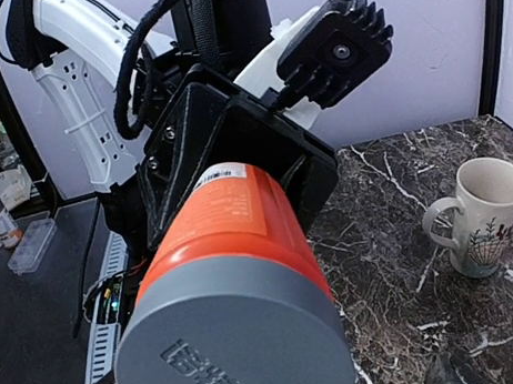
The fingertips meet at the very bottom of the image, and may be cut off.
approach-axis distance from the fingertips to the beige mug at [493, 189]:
32.8 centimeters
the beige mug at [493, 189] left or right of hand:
Right
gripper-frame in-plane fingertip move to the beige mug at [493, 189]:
Right 25.6 centimeters, then down 10.6 centimeters
